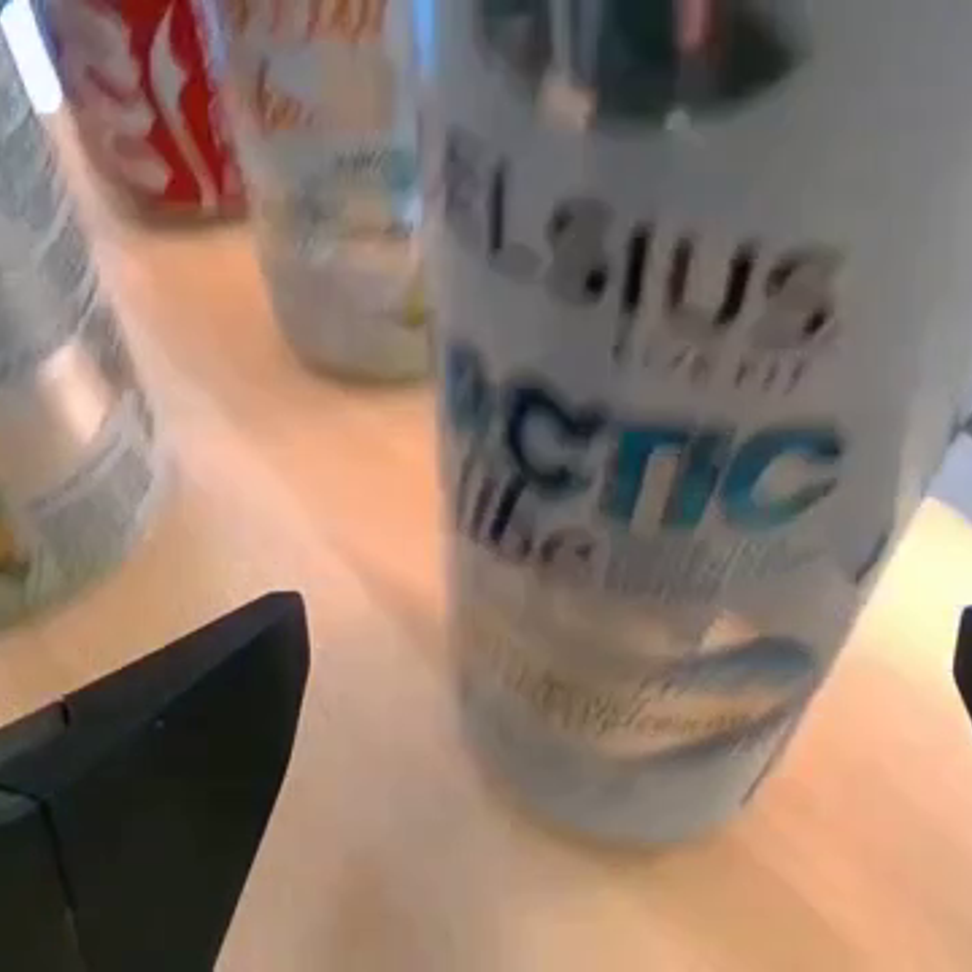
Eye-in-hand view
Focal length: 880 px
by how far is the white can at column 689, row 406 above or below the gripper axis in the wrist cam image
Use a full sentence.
In the wrist camera image, the vertical offset of the white can at column 689, row 406 from the gripper's pointing line is 3.6 centimetres up.
